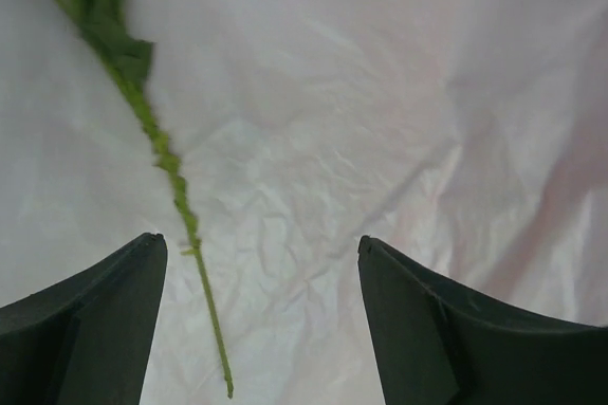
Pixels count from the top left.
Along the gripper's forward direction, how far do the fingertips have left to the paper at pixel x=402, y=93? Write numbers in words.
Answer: seventeen centimetres
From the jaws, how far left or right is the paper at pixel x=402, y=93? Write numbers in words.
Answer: right ten centimetres
